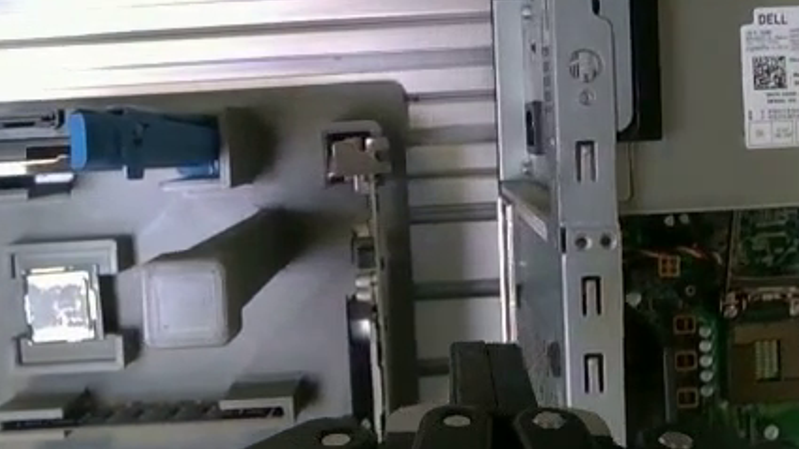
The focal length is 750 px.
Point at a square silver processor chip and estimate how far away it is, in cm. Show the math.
Pixel: (62, 309)
Opposite edges: (25, 307), (98, 303)
Apparent span = √((98 − 25)² + (307 − 303)²) = 73 px
True span ≈ 3.6 cm
Depth = focal length × true span ÷ apparent span = 750 × 3.6 ÷ 73 = 37.0 cm
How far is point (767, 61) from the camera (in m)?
0.223
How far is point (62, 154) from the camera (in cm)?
22.4
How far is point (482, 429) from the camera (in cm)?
11.0
